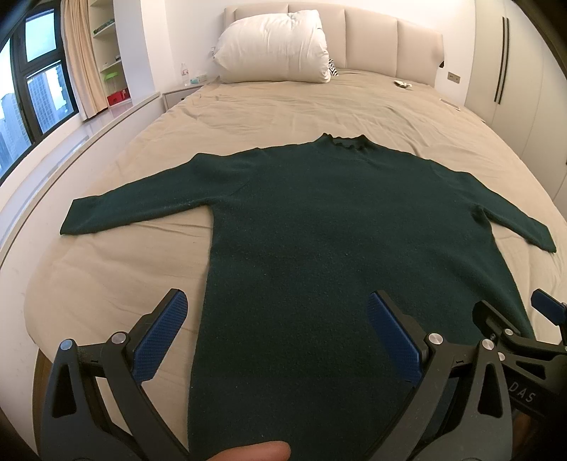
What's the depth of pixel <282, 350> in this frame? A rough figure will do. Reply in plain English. From where the picture was taken, pixel <282, 350> is about 18 centimeters away.
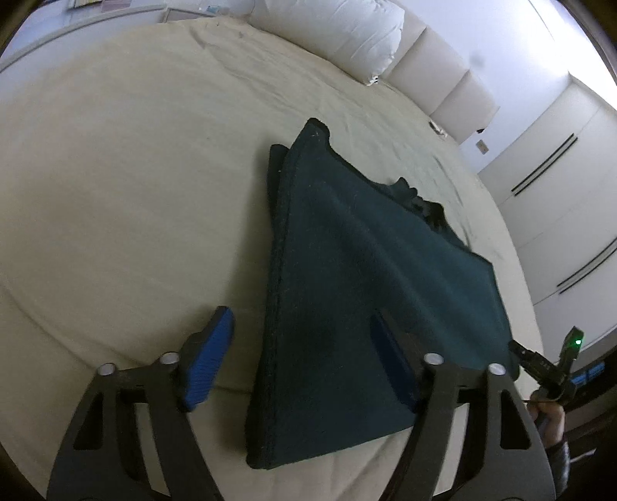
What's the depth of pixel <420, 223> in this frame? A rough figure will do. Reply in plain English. From where the picture was taken, pixel <420, 223> is about 29 centimeters away.
